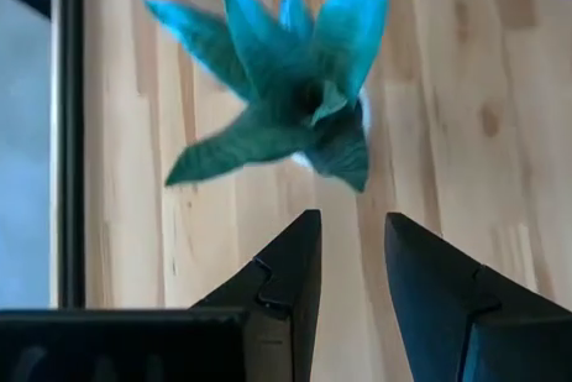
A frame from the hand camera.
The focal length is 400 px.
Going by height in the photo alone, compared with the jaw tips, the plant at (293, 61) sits higher.
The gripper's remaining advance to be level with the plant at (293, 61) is 7.9 in.
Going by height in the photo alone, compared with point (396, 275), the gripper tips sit higher.
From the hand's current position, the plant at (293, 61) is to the left.
